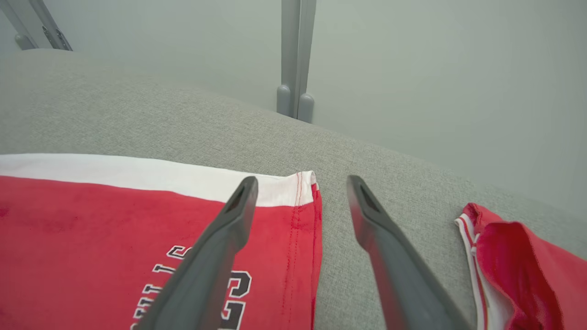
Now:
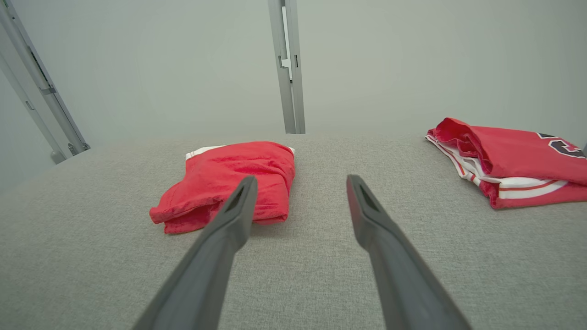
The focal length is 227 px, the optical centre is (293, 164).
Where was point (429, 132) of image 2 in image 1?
[468, 209]
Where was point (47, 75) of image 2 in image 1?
out of view
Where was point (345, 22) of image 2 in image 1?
out of view
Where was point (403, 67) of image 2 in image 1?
[488, 35]
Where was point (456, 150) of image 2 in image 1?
[501, 312]
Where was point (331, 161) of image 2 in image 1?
hidden
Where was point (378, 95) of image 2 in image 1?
[426, 69]
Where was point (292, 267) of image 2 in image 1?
out of view
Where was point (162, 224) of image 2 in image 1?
out of view
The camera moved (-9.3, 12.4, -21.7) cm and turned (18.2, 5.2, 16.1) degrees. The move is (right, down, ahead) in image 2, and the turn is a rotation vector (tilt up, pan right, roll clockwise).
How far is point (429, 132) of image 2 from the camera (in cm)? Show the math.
In image 1: (468, 209)
Lens distortion: small
Without the rotation = (468, 209) rotated by (-18.2, -5.2, -16.1) degrees = (465, 233)
Disparity in y = 233 - 132 = 101 px
Pixels from centre = 233 - 164 = 69 px
Depth = (focal length · move down - pixels from centre · move ahead) / disparity = (227 · 12.4 - 69 · (-21.7)) / 101 = (2814.8 - (-1497.3)) / 101 = 4312.1 / 101 = 42.7 cm
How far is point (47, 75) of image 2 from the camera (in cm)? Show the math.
In image 1: out of view, so can't triangulate
Depth by eye ≈ 91.3 cm
